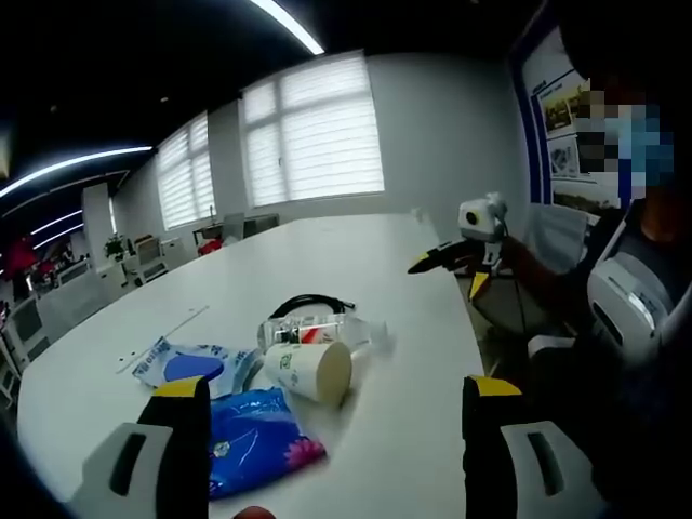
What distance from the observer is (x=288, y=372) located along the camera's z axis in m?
0.214

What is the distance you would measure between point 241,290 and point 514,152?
246.7cm

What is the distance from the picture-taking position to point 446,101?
1.578 meters

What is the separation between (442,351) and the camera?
28.2 cm

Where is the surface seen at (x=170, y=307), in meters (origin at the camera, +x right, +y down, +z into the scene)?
(-0.474, 0.094, 0.501)

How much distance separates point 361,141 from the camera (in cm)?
207.2

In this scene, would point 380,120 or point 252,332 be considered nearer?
point 252,332

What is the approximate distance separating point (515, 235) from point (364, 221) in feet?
5.385

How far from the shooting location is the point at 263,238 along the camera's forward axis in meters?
1.274

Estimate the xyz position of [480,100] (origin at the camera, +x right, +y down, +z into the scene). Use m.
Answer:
(1.356, -1.694, 1.434)

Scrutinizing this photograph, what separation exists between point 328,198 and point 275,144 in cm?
98.9

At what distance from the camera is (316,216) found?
250.1cm

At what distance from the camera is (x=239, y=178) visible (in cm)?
264.4

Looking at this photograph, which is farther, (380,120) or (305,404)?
(380,120)

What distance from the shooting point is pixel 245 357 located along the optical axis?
27.7 cm

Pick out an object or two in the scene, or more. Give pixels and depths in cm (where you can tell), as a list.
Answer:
- thin white strip (162, 335)
- white table (357, 243): 88.8 cm
- paper cup (310, 371): 19.8 cm
- clear plastic bottle (321, 330)
- coiled black cable (310, 305)
- blue-and-white packet (186, 363): 27.3 cm

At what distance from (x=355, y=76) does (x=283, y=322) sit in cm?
266.8

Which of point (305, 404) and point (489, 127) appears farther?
point (489, 127)
